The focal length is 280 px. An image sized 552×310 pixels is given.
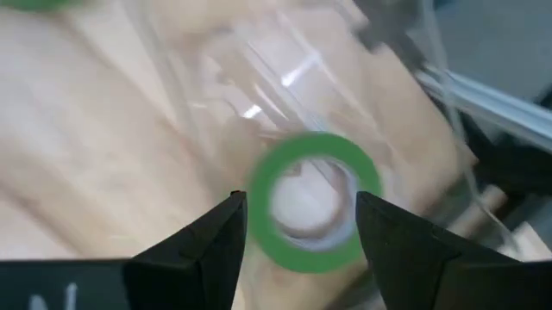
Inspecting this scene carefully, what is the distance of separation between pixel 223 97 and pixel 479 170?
10.14 inches

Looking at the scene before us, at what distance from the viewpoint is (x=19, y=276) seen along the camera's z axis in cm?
3.4

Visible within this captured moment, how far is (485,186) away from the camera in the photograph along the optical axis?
27.2 cm

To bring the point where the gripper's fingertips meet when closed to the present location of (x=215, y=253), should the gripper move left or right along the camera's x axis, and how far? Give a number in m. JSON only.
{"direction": "left", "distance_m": 0.026}

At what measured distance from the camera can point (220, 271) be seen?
0.072 m

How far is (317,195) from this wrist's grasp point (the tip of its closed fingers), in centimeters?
15.4

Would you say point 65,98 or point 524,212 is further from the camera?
point 524,212

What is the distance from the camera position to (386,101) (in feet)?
0.871

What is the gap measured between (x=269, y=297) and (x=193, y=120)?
7.03 inches

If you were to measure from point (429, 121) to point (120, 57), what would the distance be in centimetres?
28.7

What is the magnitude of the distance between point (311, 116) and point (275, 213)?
9.4cm

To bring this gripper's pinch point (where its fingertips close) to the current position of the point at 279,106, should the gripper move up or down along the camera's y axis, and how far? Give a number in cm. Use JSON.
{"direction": "up", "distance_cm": 6.5}

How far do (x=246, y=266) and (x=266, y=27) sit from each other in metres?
0.217

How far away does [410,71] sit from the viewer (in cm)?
26.7

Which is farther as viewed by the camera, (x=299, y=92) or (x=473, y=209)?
(x=473, y=209)

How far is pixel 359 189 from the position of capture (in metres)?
0.238

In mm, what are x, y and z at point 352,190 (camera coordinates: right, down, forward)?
(70, 31, 265)

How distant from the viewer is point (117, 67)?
0.230 m

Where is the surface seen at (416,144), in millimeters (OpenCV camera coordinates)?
(135, -13, 273)

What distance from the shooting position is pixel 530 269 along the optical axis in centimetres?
4.1

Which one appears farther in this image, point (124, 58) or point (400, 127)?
point (400, 127)

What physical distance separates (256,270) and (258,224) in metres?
0.060

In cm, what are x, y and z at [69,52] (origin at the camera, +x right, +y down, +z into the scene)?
(-17.0, -8.5, 22.5)

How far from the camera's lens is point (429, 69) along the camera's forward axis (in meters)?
0.264

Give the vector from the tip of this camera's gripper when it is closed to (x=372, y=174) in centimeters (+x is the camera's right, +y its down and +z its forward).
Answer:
(6.9, -0.5, 12.7)
